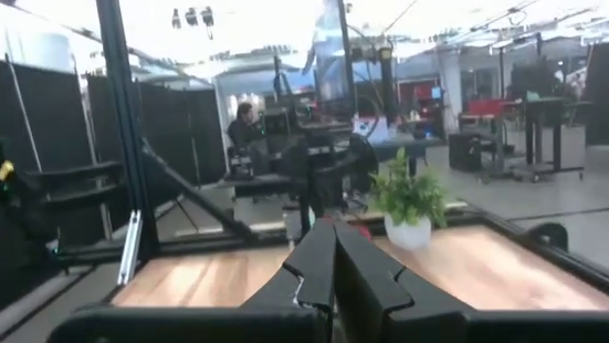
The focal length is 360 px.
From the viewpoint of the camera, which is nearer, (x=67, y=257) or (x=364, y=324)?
(x=364, y=324)

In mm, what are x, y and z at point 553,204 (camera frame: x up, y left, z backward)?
(-324, -2472, -3560)

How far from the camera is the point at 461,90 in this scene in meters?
4.645

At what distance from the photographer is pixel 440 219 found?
639 millimetres

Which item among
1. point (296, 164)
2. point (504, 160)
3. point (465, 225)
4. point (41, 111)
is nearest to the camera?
point (296, 164)

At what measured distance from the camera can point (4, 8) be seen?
254.9 centimetres

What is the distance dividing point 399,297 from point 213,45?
13.322ft

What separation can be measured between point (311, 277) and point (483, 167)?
17.249ft

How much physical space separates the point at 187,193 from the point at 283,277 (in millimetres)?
721

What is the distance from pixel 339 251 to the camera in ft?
0.280

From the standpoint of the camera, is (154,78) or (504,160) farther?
(504,160)

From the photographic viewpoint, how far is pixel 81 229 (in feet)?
10.016

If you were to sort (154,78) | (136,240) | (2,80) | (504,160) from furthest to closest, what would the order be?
(504,160)
(154,78)
(2,80)
(136,240)

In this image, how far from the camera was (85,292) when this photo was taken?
63.4 cm

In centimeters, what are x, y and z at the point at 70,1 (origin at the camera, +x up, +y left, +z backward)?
(155.9, 215.2, -322.0)

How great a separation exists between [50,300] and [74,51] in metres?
2.193

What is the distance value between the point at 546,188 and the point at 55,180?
15.354 ft

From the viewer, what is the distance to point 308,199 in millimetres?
761

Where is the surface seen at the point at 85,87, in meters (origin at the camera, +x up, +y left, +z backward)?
(0.781, 2.046, -3.284)

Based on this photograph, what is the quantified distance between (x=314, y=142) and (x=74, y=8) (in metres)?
3.724

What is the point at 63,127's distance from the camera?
2903 millimetres

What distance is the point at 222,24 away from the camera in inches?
145.86
